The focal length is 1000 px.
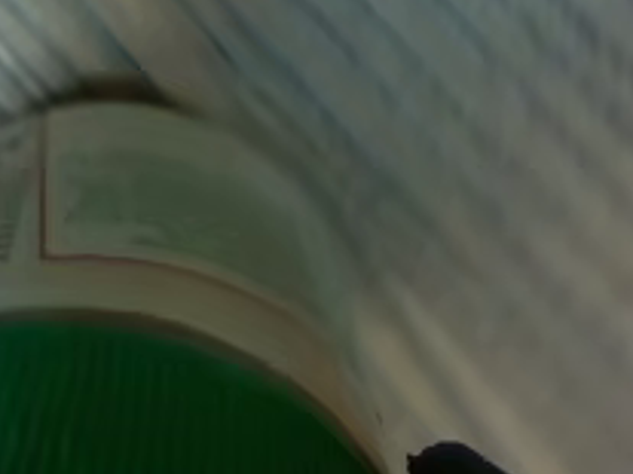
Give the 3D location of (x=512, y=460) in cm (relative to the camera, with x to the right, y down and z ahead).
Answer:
(3.2, 3.8, 19.0)

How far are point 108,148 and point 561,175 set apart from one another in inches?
3.14

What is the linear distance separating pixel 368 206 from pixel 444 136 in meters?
0.017

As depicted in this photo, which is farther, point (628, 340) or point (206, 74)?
point (628, 340)

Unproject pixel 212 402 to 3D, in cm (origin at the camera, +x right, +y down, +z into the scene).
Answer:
(-0.8, 1.3, 8.0)

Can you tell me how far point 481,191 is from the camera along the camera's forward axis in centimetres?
17.2

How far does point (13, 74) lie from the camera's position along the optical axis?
0.495 feet

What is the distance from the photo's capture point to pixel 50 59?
0.151 metres

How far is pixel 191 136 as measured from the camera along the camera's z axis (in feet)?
0.495

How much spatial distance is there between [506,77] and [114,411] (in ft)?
0.357

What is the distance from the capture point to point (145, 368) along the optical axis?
80mm

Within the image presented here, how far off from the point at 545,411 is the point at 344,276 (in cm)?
4.4

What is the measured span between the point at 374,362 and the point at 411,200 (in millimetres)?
29

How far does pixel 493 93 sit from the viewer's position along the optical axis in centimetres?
16.7

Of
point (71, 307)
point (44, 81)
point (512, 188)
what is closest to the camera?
point (71, 307)

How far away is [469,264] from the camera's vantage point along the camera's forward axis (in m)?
0.176

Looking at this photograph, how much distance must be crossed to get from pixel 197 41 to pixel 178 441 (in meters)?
0.092

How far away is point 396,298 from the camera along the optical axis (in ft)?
0.577

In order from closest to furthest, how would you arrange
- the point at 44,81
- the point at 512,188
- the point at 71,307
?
the point at 71,307, the point at 44,81, the point at 512,188

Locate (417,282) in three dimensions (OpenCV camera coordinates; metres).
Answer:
(0.016, 0.007, 0.176)

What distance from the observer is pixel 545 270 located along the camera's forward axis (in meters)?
0.179
